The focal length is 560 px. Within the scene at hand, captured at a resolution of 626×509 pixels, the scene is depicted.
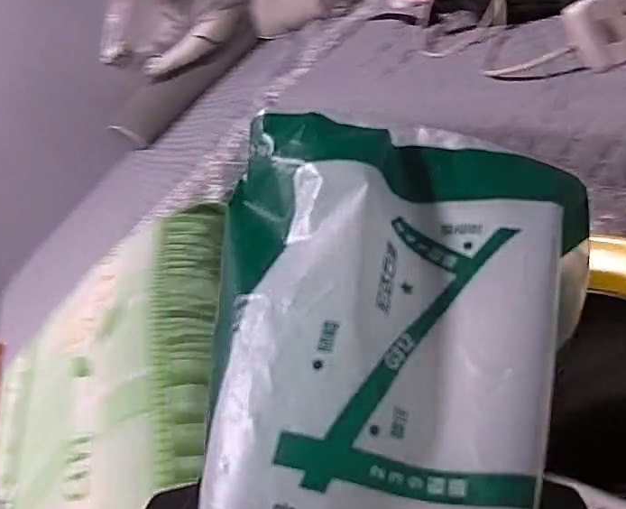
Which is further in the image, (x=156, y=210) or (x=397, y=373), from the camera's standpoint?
(x=156, y=210)

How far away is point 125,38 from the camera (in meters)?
1.684

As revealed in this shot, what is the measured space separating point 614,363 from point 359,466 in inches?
9.45

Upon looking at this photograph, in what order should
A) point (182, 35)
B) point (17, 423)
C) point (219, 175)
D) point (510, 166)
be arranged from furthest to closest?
point (182, 35) > point (219, 175) > point (17, 423) > point (510, 166)

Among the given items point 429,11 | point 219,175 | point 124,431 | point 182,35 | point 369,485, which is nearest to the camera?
point 369,485

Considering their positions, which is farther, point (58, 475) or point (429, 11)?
point (429, 11)

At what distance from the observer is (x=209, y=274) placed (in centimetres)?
55.0

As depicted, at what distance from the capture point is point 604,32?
1.575 ft

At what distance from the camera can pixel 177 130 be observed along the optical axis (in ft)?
5.393

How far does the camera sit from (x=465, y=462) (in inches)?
3.00

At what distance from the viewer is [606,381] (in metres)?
0.271

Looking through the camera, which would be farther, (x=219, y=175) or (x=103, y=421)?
(x=219, y=175)

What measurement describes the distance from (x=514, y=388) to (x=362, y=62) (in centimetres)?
98.3

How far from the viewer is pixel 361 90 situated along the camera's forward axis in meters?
0.889

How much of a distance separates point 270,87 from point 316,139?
124.9 centimetres

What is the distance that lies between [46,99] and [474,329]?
2090 millimetres

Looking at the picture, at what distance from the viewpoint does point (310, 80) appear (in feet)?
3.634

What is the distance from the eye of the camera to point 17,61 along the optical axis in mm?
1731

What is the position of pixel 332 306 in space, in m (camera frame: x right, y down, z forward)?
(0.003, 0.008, 0.086)

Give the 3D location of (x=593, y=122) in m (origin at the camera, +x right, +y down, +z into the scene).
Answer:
(0.273, -0.136, 0.489)

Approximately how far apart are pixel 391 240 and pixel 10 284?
2128 mm

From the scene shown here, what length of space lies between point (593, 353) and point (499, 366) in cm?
22.1

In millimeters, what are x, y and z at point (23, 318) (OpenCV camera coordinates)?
(-813, 160, 1392)
